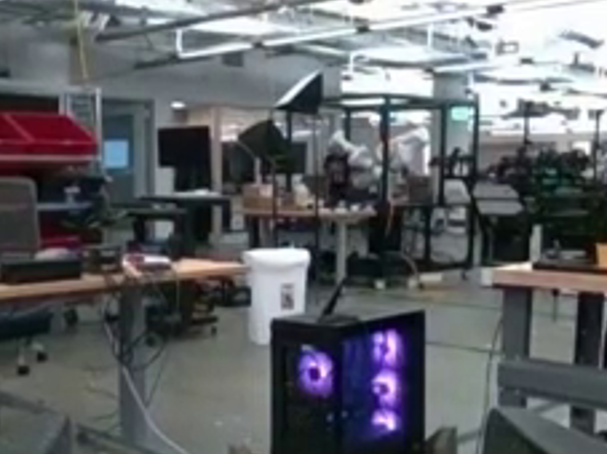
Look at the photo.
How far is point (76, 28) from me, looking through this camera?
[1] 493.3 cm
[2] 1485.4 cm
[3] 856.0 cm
[1]
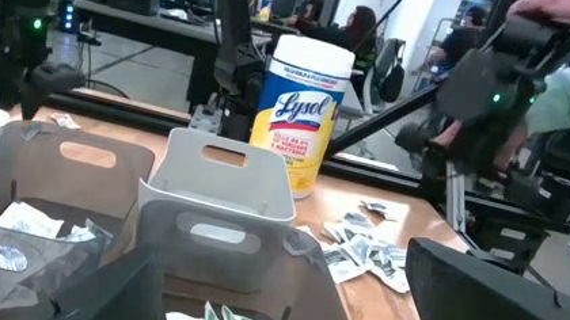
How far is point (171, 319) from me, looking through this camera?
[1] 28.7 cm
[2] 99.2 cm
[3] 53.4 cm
[1]
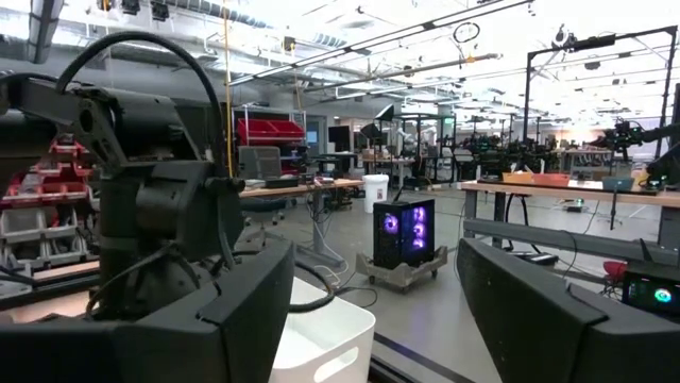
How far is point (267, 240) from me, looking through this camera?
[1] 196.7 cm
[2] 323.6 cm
[2]
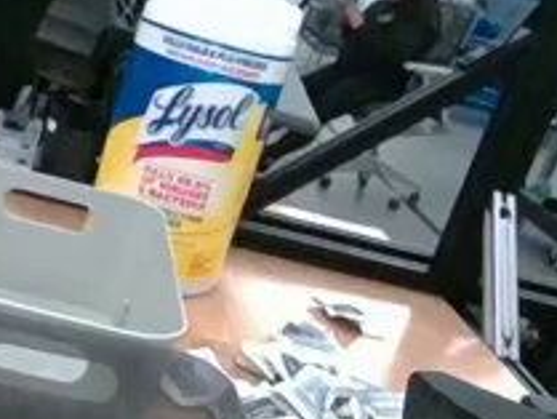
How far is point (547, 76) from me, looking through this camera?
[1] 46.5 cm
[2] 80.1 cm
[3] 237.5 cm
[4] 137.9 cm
[2]
